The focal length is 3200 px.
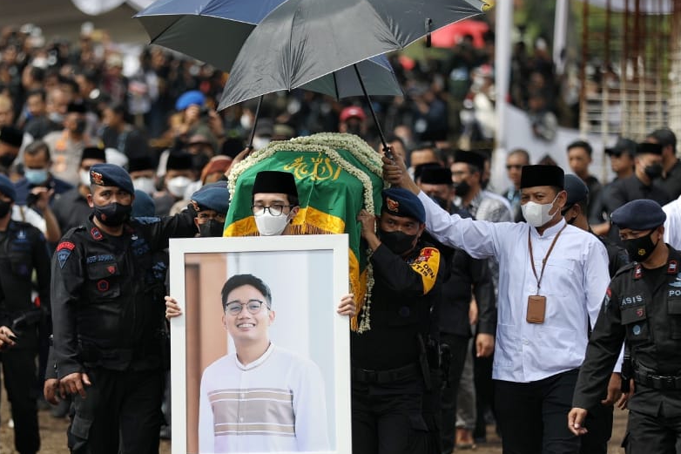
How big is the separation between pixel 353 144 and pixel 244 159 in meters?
0.89

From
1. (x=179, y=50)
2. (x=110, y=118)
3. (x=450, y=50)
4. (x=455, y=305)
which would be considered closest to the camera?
(x=179, y=50)

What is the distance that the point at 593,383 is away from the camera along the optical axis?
1610 centimetres

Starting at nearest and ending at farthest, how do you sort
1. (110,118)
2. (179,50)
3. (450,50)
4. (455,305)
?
(179,50) → (455,305) → (110,118) → (450,50)

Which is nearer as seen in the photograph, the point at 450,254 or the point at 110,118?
the point at 450,254

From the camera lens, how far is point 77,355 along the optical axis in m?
17.2

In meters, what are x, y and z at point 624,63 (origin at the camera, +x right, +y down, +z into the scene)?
(3.05, -1.75, 34.46)

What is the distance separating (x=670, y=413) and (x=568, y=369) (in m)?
1.06

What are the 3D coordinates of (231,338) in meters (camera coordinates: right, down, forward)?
(-0.53, 0.54, 15.42)

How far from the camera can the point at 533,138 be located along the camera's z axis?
128 feet

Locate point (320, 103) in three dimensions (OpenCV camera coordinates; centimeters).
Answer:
(-29, -182, 4729)

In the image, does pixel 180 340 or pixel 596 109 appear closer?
pixel 180 340

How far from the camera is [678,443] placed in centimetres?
1576

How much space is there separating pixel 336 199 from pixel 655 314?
168cm

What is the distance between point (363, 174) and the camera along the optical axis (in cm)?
1592

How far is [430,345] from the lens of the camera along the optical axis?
1671cm

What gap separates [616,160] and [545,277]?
13076 mm

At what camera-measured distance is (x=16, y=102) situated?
43.2 m

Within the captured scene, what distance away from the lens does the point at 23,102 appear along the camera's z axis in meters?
43.5

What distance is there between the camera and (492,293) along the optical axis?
24468 millimetres

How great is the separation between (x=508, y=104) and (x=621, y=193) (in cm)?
1048

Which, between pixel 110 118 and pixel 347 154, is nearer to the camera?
pixel 347 154

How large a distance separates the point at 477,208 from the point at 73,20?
37377 mm
